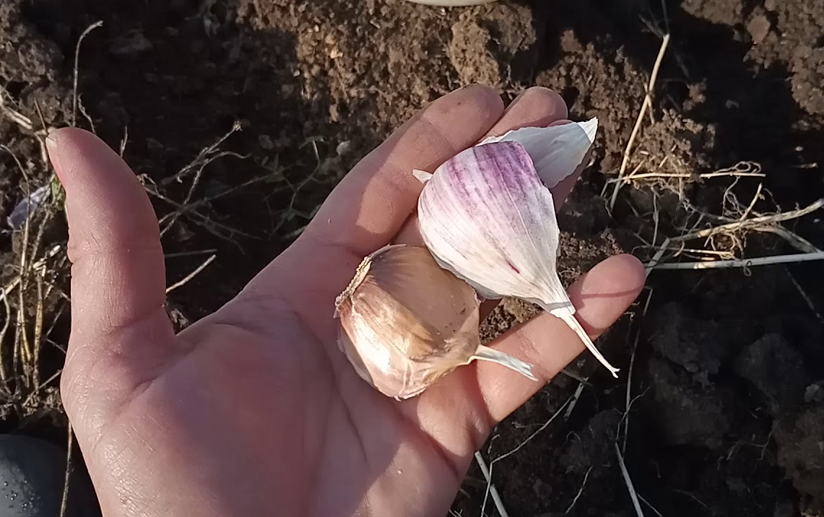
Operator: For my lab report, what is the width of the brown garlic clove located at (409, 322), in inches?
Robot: 1.2 in
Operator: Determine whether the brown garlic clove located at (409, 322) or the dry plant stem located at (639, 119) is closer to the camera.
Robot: The brown garlic clove
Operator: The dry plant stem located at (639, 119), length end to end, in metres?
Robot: 0.052 m
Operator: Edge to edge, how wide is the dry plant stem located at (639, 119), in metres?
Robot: 0.002 m
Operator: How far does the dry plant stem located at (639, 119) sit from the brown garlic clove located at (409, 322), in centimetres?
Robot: 10.5 cm
